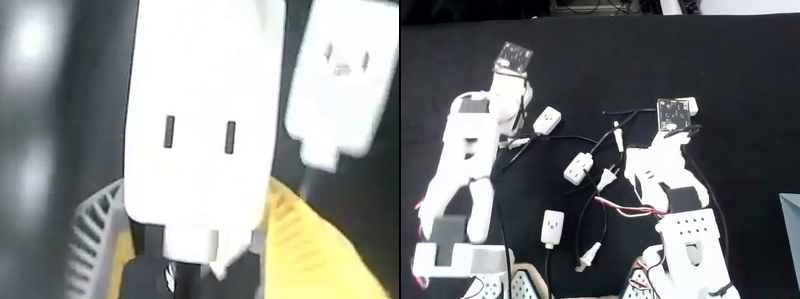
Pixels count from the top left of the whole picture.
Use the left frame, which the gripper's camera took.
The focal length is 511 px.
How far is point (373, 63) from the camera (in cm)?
16.5
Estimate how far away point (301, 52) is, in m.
0.174
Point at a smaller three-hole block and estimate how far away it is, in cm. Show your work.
Location: (344, 78)
Edge pixels: (294, 69), (387, 94)
Size in the image = √((387 − 294)² + (94 − 69)²) = 96 px
True size ≈ 3.1 cm
Distance from the camera = focal length × true size / size in the image = 511 × 3.1 / 96 = 16.5 cm
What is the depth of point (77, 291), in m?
0.091
